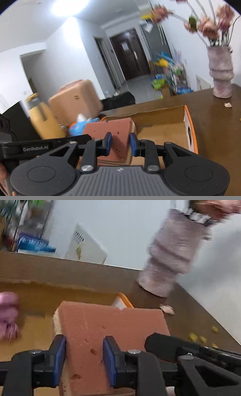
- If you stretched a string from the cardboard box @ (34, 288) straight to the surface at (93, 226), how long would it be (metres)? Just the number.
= 1.116
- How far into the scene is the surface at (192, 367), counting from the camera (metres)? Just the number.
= 0.092
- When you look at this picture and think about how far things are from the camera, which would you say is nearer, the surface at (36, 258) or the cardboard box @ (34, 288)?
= cardboard box @ (34, 288)
